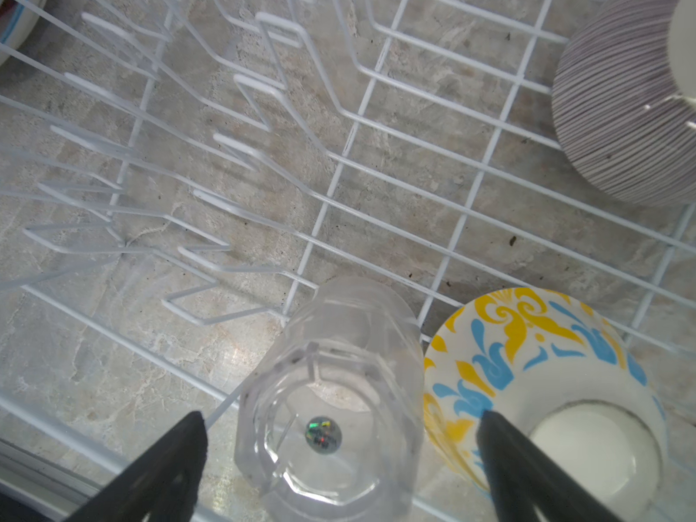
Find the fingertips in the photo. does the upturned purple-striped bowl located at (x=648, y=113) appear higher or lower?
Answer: Higher.
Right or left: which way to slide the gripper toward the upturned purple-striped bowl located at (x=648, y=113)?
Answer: right
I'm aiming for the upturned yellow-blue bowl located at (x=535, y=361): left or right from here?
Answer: right
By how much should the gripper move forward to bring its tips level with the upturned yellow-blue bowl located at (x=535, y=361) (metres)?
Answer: 0.036
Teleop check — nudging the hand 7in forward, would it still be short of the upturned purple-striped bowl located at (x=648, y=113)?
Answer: No.
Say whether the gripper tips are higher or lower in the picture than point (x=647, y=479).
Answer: Higher.
